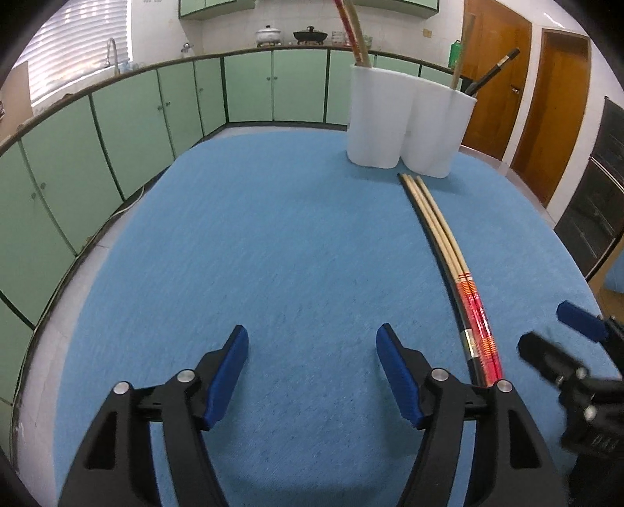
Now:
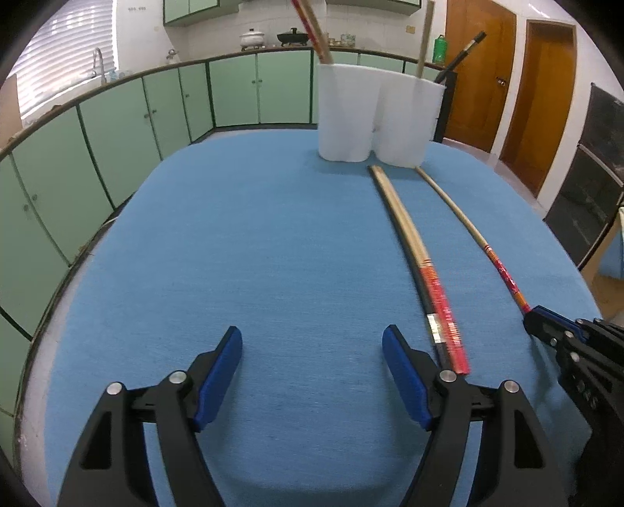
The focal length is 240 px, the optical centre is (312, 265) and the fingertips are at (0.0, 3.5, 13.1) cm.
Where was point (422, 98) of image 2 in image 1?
[455, 110]
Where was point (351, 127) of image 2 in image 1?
[382, 134]
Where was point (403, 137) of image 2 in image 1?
[432, 147]
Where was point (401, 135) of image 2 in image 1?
[431, 145]
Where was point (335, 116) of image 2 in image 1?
[368, 121]
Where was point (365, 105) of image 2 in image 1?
[398, 112]
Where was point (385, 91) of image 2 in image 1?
[418, 100]
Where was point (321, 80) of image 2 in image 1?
[354, 83]
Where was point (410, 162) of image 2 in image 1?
[438, 172]
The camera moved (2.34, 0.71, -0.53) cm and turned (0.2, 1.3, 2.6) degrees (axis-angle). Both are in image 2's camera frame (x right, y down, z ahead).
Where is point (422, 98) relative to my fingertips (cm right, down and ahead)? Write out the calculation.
Same point in image 1: (455, 110)
Lens distortion: too large to triangulate
Estimated depth ≈ 19.9 cm
Right of the camera ≈ 12.4 cm
Down from the camera ≈ -18.6 cm
From the fingertips = (right, down, depth) - fingertips = (12.4, -18.6, 19.9) - (0.0, 3.5, 13.1) = (12.4, -22.1, 6.8) cm
Would closing now pinch that exact spot? no
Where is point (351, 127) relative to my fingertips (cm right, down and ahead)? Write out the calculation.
Same point in image 1: (382, 134)
Lens distortion: too large to triangulate
Estimated depth ≈ 23.8 cm
Right of the camera ≈ 4.4 cm
Down from the camera ≈ -15.6 cm
From the fingertips = (right, down, depth) - fingertips = (4.4, -15.6, 23.8) - (0.0, 3.5, 13.1) = (4.4, -19.1, 10.7) cm
Would closing now pinch that exact spot? no
